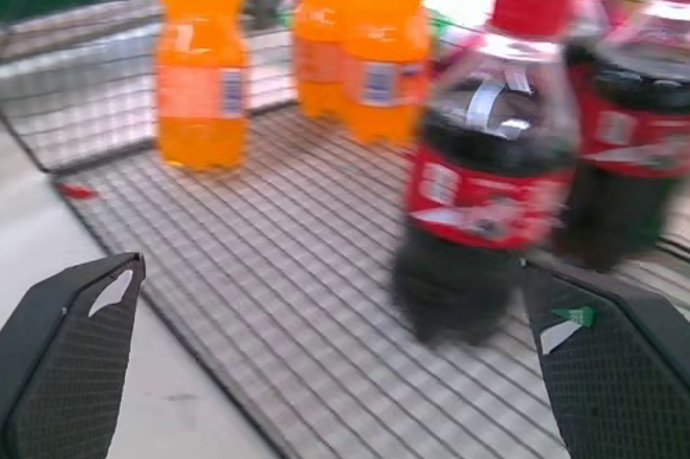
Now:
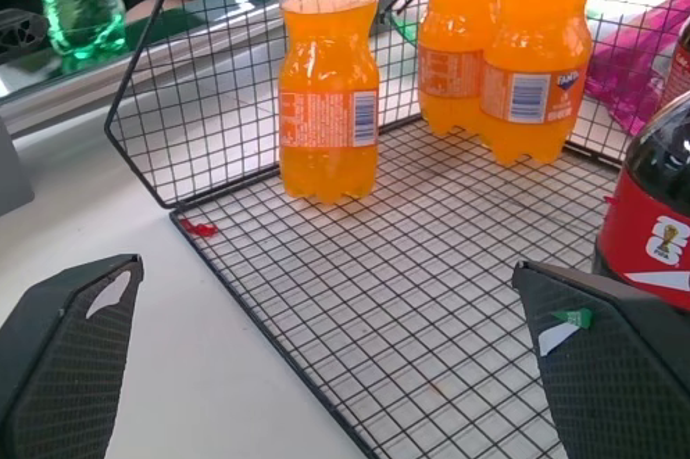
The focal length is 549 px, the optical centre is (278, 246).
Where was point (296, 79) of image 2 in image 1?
[172, 53]
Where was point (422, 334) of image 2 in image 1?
[276, 281]
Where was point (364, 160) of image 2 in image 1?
[234, 131]
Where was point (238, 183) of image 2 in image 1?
[116, 152]
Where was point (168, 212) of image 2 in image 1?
[47, 176]
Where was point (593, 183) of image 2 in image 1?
hidden
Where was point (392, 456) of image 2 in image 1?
[241, 378]
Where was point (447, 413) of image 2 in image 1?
[291, 343]
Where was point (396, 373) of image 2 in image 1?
[251, 313]
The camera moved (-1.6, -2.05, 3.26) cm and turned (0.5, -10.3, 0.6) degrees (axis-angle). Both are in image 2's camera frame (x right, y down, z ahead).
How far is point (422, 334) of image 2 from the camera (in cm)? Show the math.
In image 1: (276, 281)
Lens distortion: small
Corrected for the turn = (276, 281) rotated by (-0.5, 10.3, -0.6) degrees = (376, 286)
Disparity in y = 286 - 334 = -48 px
Pixels from centre = 286 - 246 = 40 px
Depth = (focal length × move down - pixels from centre × move ahead) / disparity = (549 × (-2.05) - 40 × 3.26) / (-48) = (-1125.45 - 130.4) / (-48) = -1255.85 / (-48) = 26.2 cm
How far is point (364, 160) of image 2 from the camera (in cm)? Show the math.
In image 1: (234, 131)
Lens distortion: small
Corrected for the turn = (234, 131) rotated by (-0.5, 10.3, -0.6) degrees = (332, 136)
Disparity in x = 332 - 364 = -32 px
Pixels from centre = 332 - 278 = 54 px
Depth = (focal length × move right - pixels from centre × move ahead) / disparity = (549 × (-1.6) - 54 × 3.26) / (-32) = (-878.4 - 176.04) / (-32) = -1054.44 / (-32) = 33.0 cm
